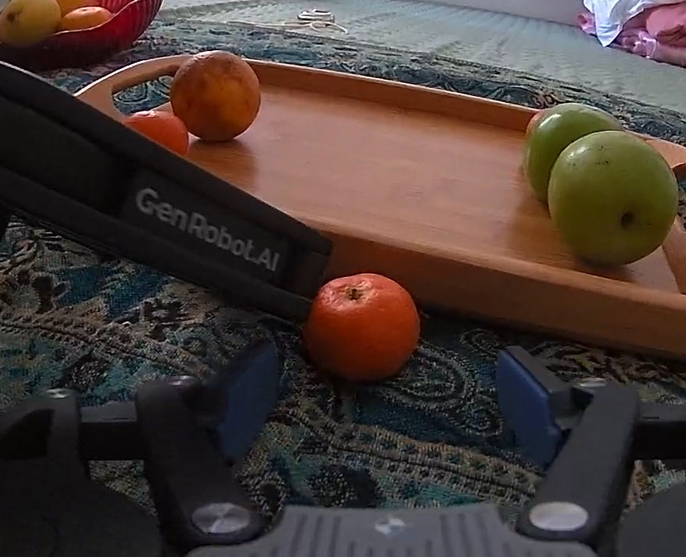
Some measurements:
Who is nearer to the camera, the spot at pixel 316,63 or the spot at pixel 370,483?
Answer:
The spot at pixel 370,483.
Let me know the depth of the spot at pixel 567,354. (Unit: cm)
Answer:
19.1 centimeters.
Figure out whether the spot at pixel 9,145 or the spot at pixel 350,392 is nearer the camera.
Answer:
The spot at pixel 9,145.
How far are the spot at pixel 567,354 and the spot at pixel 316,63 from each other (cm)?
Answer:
45.5 centimeters.
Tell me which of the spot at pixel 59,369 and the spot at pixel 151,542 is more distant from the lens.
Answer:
The spot at pixel 59,369.
